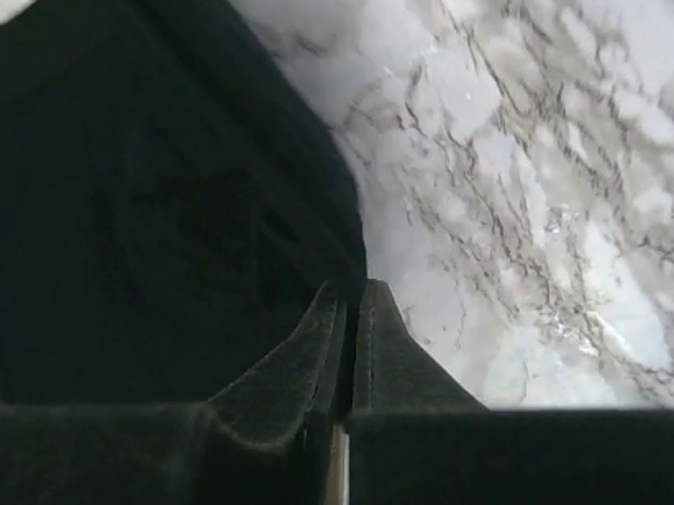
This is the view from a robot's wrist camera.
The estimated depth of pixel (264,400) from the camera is 8.2 cm.
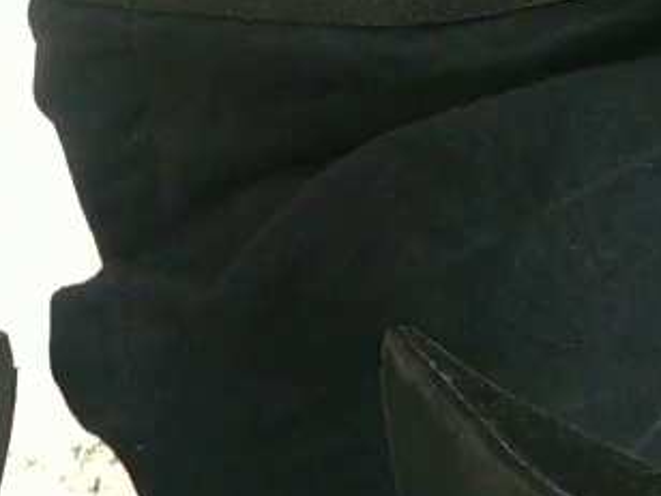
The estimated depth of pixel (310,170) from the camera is 15.0 cm.
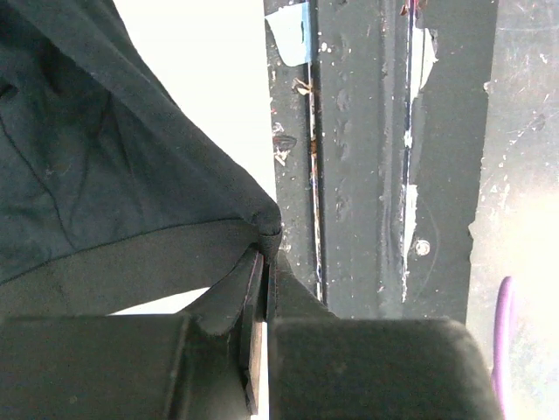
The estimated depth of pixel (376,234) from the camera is 24.3 cm.
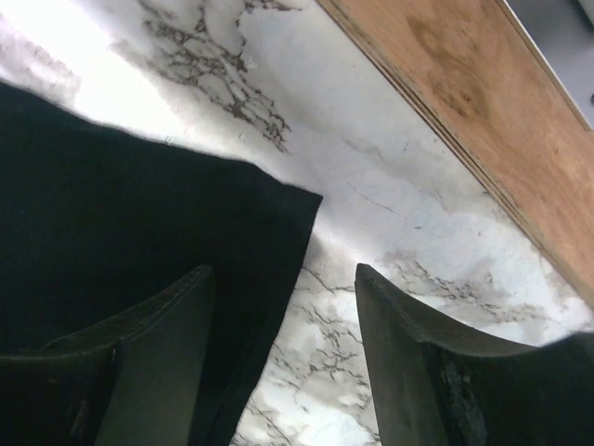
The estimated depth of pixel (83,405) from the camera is 5.9 cm.
